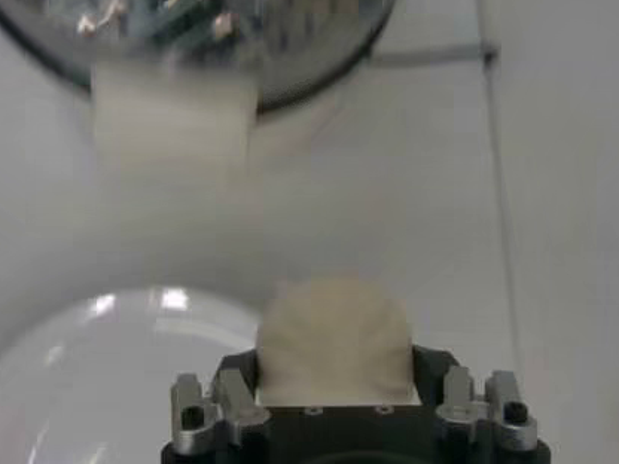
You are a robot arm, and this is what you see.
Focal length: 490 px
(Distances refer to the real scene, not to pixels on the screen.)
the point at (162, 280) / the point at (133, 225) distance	5.6 cm
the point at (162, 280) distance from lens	43.3 cm
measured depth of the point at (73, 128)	44.2 cm
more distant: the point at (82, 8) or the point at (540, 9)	the point at (540, 9)
